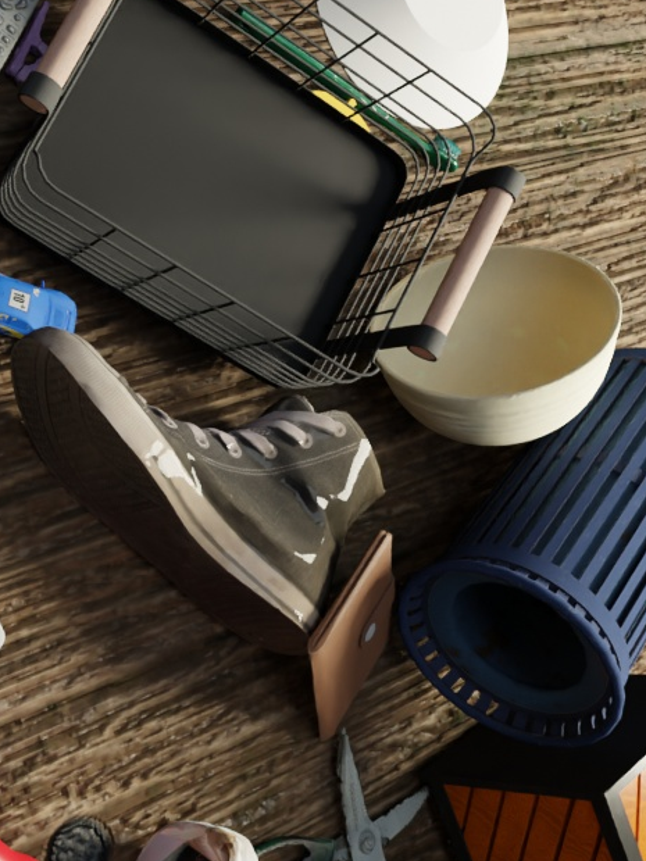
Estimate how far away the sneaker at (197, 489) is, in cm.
69.5
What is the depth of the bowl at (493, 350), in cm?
79.8
